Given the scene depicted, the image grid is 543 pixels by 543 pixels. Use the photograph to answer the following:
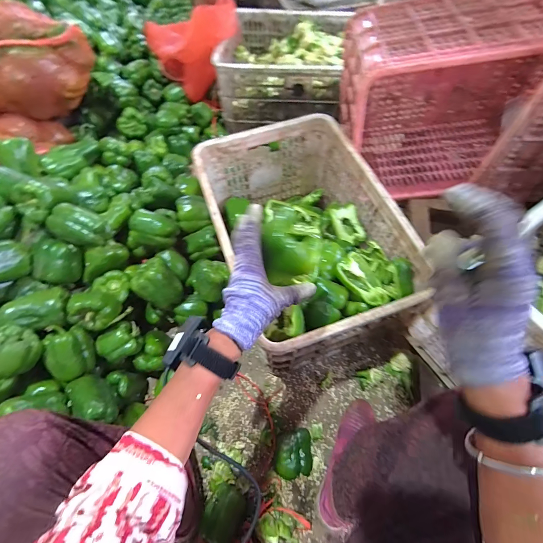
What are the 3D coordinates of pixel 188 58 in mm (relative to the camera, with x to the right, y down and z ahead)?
(-281, -723, 999)

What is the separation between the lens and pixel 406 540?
0.30 metres

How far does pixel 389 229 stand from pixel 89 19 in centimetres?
136.8

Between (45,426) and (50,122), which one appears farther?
(50,122)

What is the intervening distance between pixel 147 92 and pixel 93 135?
0.26 meters

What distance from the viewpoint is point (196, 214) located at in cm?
79.9

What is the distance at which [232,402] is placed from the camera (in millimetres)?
708

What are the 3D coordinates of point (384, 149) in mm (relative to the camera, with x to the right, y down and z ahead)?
(364, -392, 943)

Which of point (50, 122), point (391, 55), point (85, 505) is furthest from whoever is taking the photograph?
point (50, 122)

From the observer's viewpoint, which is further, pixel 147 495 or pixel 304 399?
pixel 304 399

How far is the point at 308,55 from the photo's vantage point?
3.271ft

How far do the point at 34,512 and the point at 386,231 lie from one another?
67.5 cm

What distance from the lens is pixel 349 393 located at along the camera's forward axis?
2.343 ft

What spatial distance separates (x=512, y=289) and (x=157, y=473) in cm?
33.0

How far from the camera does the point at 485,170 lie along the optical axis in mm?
698

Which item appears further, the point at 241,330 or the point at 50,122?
the point at 50,122

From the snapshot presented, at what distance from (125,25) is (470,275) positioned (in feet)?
5.14

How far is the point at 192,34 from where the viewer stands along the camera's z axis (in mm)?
941

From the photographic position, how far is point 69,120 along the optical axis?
3.705ft

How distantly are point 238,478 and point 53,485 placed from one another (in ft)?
1.42

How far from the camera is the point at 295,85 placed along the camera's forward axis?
954 mm

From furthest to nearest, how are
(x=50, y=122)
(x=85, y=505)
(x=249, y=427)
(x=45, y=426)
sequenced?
(x=50, y=122) > (x=249, y=427) > (x=45, y=426) > (x=85, y=505)

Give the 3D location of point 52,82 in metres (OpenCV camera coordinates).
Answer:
(-0.642, -0.553, 0.864)
